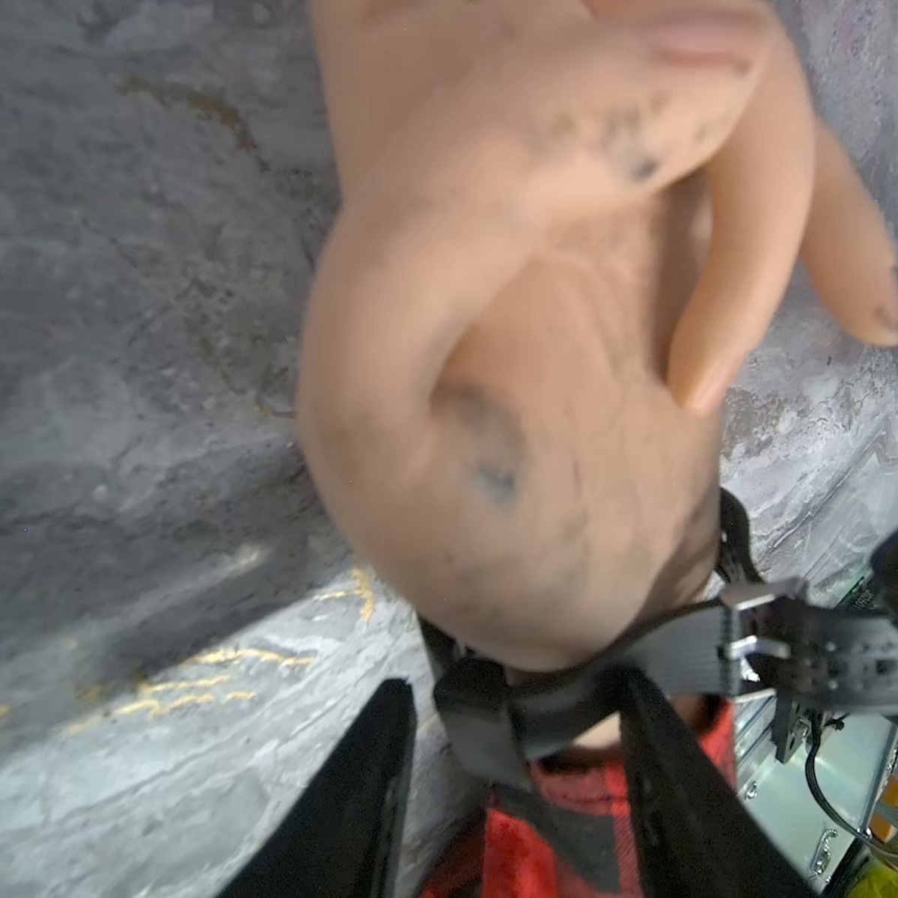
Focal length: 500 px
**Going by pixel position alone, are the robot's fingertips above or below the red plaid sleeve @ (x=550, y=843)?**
In the picture, the robot's fingertips are above the red plaid sleeve @ (x=550, y=843).

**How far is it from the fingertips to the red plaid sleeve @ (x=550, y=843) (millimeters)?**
The gap is 50 mm.

